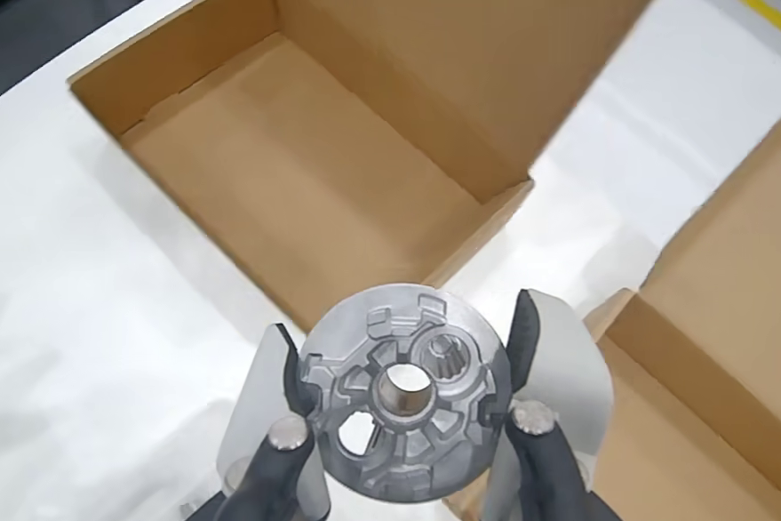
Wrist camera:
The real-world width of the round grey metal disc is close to 5 cm.
